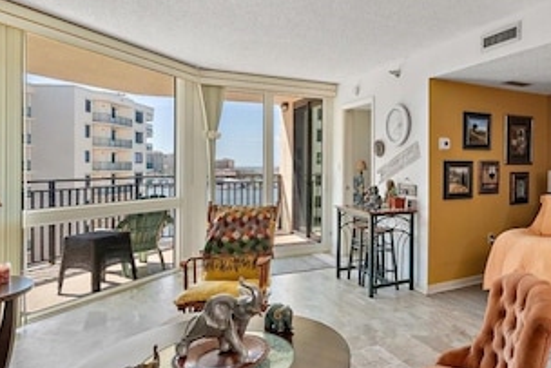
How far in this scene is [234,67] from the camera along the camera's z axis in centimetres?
564

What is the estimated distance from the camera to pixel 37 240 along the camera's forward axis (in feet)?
15.0

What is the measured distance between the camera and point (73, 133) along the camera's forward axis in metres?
4.62

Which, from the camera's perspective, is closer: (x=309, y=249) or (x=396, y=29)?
(x=396, y=29)

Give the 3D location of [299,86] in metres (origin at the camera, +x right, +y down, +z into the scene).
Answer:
(0.44, -1.40, 6.12)

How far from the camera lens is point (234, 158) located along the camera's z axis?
6.14 m

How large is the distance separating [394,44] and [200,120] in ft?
9.08

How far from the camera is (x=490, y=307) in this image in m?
1.74

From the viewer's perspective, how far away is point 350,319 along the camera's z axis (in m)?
3.68

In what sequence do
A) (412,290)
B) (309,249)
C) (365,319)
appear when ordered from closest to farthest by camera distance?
(365,319)
(412,290)
(309,249)

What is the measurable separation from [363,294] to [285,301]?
824 millimetres

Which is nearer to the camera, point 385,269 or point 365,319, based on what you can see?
point 365,319

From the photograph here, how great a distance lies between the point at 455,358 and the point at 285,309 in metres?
0.85

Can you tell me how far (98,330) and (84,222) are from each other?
4.21 feet

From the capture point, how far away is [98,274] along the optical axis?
476 cm

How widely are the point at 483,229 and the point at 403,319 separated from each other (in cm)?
172

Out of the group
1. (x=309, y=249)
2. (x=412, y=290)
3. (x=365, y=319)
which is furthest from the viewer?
(x=309, y=249)

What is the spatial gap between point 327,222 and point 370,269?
2.42 metres

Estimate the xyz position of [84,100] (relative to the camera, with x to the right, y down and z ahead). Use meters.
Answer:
(-1.73, -0.81, 4.68)

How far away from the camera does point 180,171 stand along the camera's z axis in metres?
5.63

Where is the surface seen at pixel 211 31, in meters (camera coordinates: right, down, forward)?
(-0.51, -1.41, 4.16)

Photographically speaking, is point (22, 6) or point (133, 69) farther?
point (133, 69)

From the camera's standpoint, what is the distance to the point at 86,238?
4738 millimetres
